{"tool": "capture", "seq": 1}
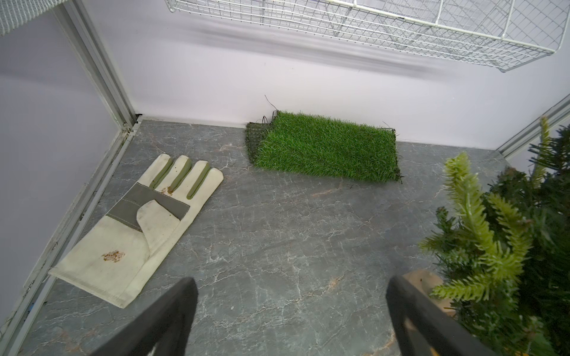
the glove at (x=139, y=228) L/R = left
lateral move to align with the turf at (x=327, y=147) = right: 4 inches
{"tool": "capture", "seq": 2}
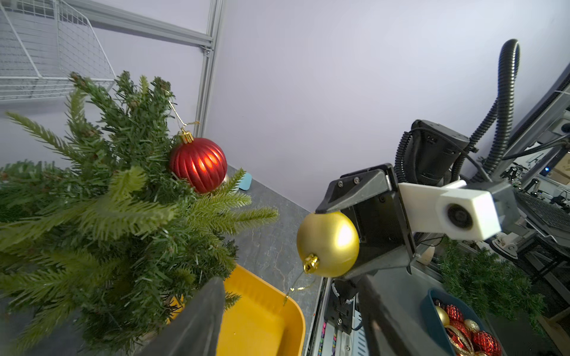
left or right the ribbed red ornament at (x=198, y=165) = left
